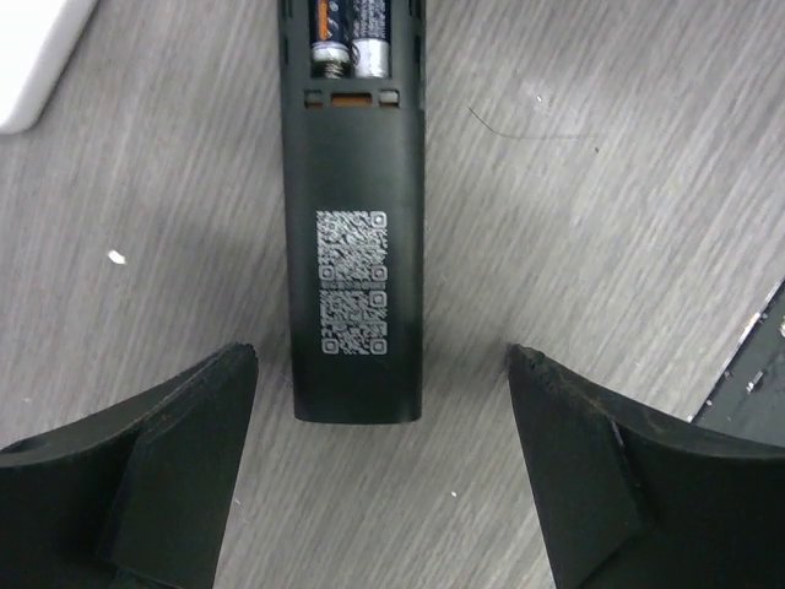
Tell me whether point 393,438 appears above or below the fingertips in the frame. Point 393,438 appears below the fingertips in the frame.
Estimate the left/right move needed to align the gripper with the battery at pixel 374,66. Roughly 1 millimeter to the left for the battery at pixel 374,66.
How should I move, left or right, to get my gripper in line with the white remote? Left.
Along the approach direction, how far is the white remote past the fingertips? Around 51 millimeters to go.
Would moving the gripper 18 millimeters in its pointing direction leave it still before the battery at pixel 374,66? Yes.
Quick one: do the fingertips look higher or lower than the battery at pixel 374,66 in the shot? In the shot, the fingertips appear lower than the battery at pixel 374,66.
